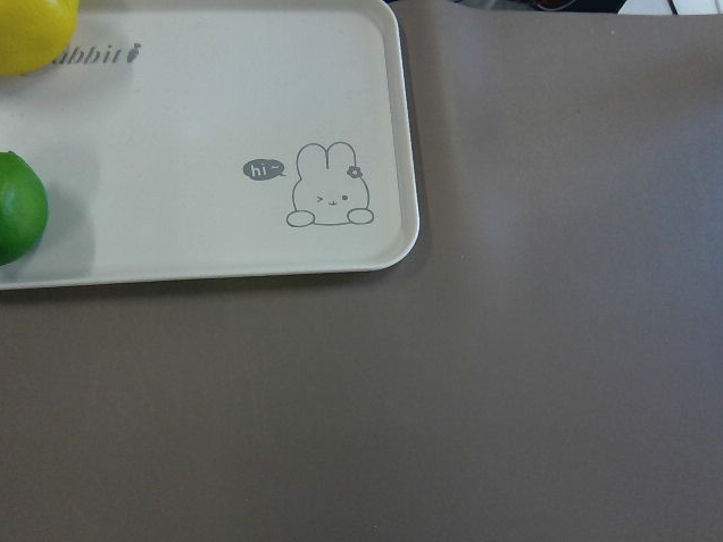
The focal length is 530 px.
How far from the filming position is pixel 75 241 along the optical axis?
0.346m

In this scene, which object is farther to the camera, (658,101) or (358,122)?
(658,101)

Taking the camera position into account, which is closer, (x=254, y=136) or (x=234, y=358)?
(x=234, y=358)

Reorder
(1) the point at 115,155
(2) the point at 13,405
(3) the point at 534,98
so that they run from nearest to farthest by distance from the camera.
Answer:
(2) the point at 13,405 < (1) the point at 115,155 < (3) the point at 534,98

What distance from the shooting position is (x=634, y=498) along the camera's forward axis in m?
0.331

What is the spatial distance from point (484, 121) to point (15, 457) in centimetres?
38.1

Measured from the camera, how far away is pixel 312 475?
0.320m

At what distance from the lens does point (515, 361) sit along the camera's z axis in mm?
349

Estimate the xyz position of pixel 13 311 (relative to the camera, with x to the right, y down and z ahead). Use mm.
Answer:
(-220, 26, 332)

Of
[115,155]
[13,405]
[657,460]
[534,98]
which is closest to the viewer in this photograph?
[13,405]

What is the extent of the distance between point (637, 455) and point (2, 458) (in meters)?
0.390

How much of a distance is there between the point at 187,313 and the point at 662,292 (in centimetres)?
32.5

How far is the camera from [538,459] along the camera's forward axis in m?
0.333

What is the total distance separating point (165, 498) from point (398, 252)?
0.682 feet

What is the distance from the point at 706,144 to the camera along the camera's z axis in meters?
0.406

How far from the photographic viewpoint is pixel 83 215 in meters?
0.351

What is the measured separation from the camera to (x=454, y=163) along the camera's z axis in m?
0.385

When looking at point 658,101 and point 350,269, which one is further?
point 658,101

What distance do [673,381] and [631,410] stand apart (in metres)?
0.038

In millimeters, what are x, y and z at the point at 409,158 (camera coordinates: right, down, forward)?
(34, -80, 375)

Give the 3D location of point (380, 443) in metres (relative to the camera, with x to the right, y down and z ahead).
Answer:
(0.012, 0.107, 0.328)

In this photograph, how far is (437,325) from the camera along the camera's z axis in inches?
13.84

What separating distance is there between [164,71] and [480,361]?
0.304 metres
